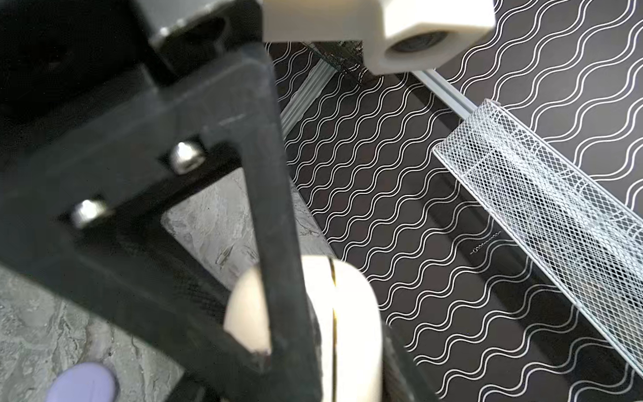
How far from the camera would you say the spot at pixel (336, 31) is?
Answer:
The spot at pixel (336, 31) sits about 9.5 centimeters away.
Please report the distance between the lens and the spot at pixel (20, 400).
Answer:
About 22.9 centimeters.
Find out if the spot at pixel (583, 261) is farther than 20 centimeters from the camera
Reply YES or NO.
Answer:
YES
